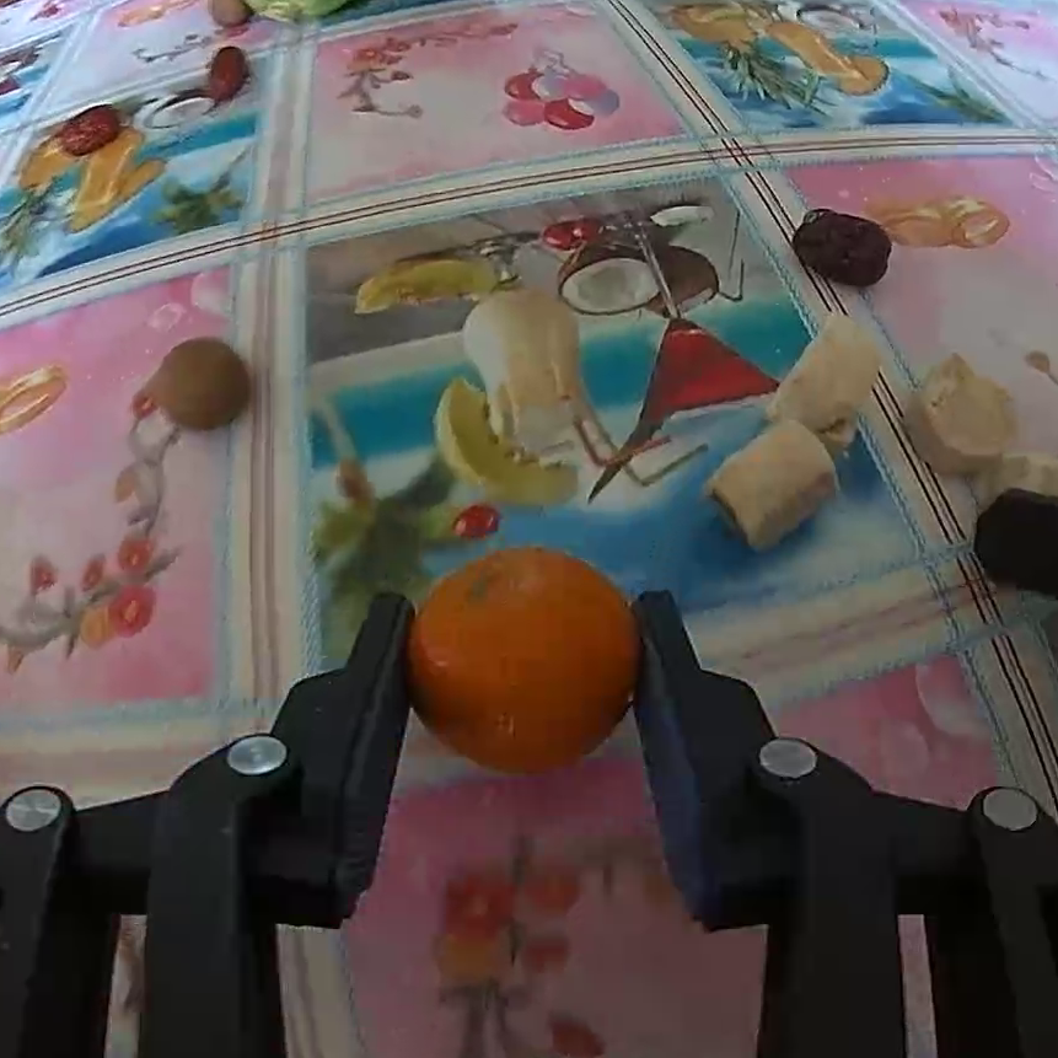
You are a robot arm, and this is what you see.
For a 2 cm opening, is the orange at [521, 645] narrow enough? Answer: No.
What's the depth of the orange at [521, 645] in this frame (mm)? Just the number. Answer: 98
